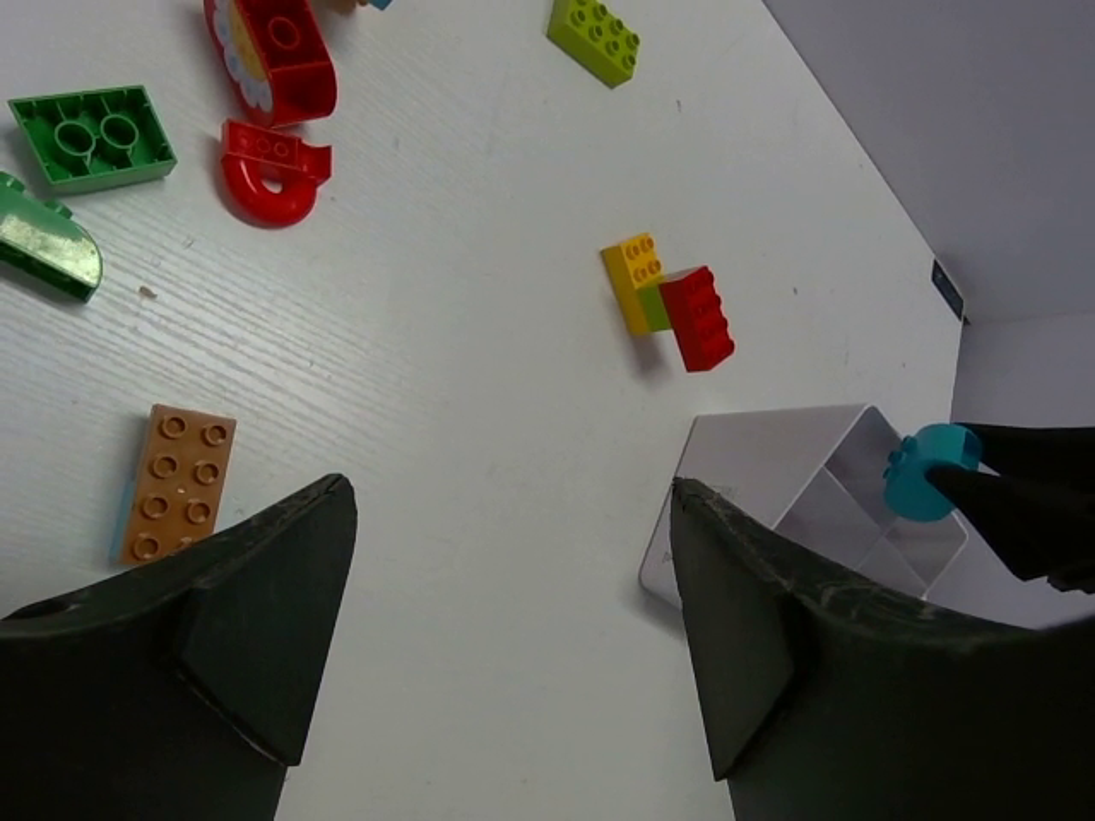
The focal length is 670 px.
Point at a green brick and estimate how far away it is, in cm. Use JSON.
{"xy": [96, 141], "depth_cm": 26.4}
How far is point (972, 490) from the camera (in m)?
0.380
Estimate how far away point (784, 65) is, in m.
0.617
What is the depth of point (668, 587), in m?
0.459
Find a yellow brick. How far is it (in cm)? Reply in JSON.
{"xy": [633, 264], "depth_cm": 45.4}
